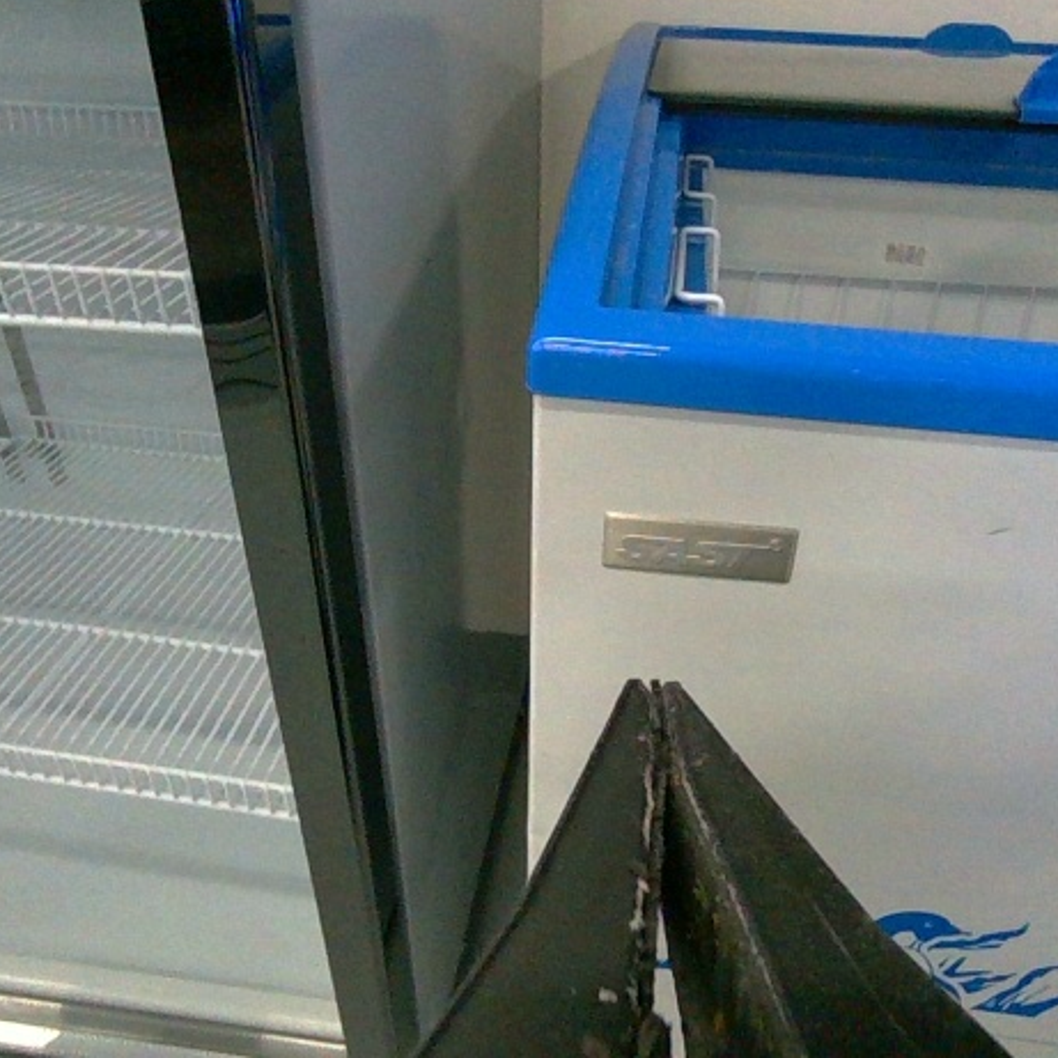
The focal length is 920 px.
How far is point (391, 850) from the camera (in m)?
0.539
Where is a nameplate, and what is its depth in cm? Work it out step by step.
Position in the image: (696, 549)
Endpoints: (602, 540), (794, 557)
Span in pixels = sqrt((794 - 602)^2 + (557 - 540)^2) = 193 px
Real span: about 7.1 cm
Depth = focal length * real span / span in pixels = 920 * 7.1 / 193 = 33.8 cm
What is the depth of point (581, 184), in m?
0.407
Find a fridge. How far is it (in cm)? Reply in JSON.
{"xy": [914, 554], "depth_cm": 33.3}
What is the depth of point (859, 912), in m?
0.068
